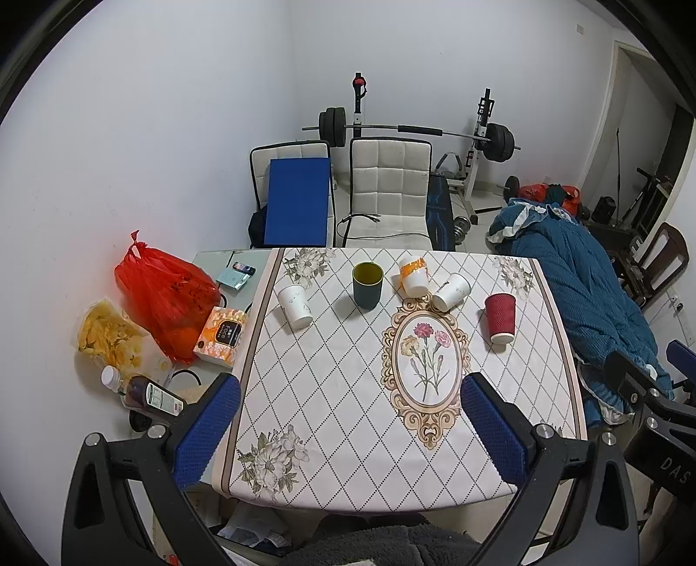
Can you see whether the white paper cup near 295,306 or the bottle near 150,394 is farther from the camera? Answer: The white paper cup is farther.
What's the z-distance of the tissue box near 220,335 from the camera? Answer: The camera is 571 millimeters from the tissue box near 220,335.
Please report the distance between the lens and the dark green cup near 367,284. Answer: The camera is 585 millimeters from the dark green cup near 367,284.
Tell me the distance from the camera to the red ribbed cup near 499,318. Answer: 565 millimeters or so.
